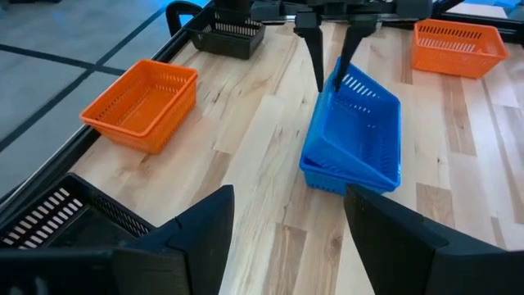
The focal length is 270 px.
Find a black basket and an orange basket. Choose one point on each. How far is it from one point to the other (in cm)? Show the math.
Black basket: pixel (223, 38), depth ≈ 53.2 cm
Orange basket: pixel (137, 113), depth ≈ 45.4 cm
Gap across the image ≈ 21.2 cm
Depth gap = 53.2 - 45.4 = 7.8 cm
Straight-line distance = √(gap across the image² + depth gap²) = √(21.2² + 7.8²) = 22.6 cm
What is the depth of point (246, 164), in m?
0.396
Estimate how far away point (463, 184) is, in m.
0.369
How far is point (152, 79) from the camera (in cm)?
47.1
